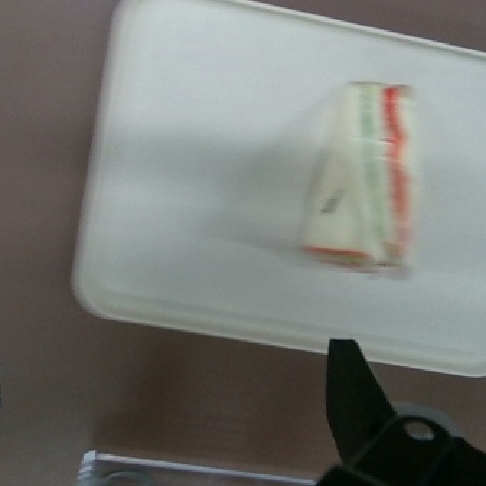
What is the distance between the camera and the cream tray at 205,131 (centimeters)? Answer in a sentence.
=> Looking through the camera, the cream tray at 205,131 is about 42.8 cm away.
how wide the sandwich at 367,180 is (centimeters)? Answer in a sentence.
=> The physical width of the sandwich at 367,180 comes out to 7.4 cm.
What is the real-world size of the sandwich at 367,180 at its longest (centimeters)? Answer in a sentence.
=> The maximum extent of the sandwich at 367,180 is roughly 14.5 cm.
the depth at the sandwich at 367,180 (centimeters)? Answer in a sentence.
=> The camera is separated from the sandwich at 367,180 by 44.0 cm.
